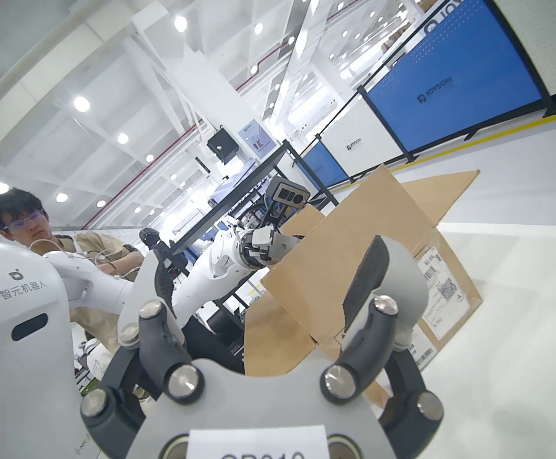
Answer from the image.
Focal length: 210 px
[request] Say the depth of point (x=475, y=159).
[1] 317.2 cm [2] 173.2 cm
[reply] 2
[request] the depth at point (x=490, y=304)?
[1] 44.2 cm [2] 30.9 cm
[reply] 2
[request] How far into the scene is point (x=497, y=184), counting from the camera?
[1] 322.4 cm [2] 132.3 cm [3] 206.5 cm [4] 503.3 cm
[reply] 2
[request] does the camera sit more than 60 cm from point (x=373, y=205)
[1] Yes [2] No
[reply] 2
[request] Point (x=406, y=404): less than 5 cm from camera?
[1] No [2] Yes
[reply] 1
